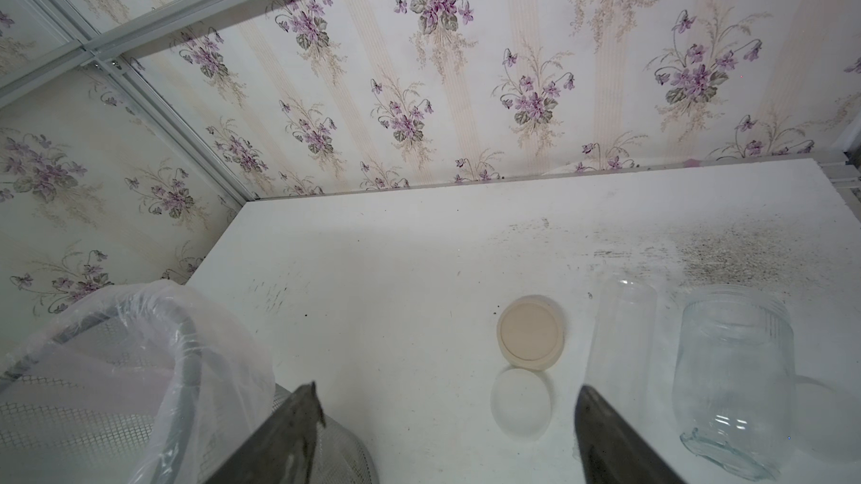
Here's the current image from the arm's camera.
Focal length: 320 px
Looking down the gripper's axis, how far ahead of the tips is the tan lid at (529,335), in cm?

Roughly 23.6 centimetres ahead of the tips.

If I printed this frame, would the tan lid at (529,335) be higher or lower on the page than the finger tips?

In the frame, the tan lid at (529,335) appears higher than the finger tips.

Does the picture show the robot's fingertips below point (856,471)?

No.

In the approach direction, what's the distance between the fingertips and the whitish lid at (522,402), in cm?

About 17.7 centimetres along the axis.

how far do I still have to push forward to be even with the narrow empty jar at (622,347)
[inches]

The narrow empty jar at (622,347): 8.2 inches.

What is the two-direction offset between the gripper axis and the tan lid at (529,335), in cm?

The sideways and vertical offset from the gripper's axis to the tan lid at (529,335) is 10.5 centimetres right and 21.0 centimetres down.

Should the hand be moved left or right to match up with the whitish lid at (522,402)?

For the whitish lid at (522,402), it's right.

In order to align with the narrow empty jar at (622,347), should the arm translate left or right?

From what I can see, right.

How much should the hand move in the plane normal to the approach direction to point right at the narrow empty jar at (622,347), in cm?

The gripper should go 20.3 centimetres right and 19.8 centimetres down.

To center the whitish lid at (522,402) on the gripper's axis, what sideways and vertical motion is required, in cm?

In the tool frame, pointing the fingers straight at the whitish lid at (522,402) calls for a shift of 8.7 centimetres right and 24.6 centimetres down.

